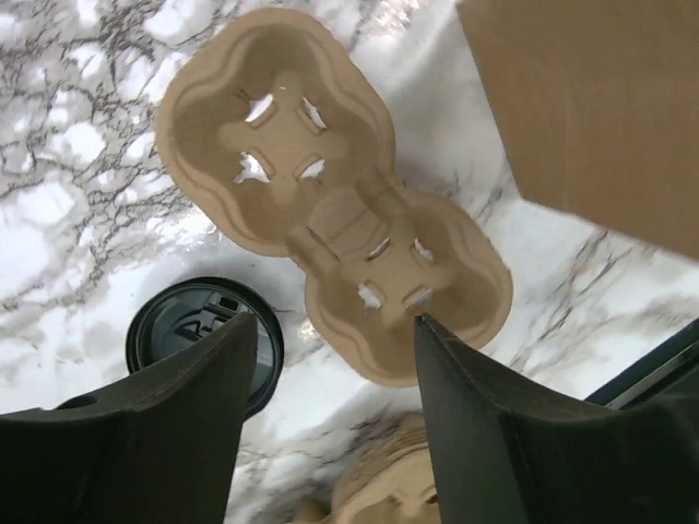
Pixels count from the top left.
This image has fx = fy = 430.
### Can you tell me the distance from the gripper's fingers to the brown pulp cup carrier at column 421, row 237? Give it in m.
0.130 m

### What's the distance from the claw tips to the black lid? Give it in m.
0.142 m

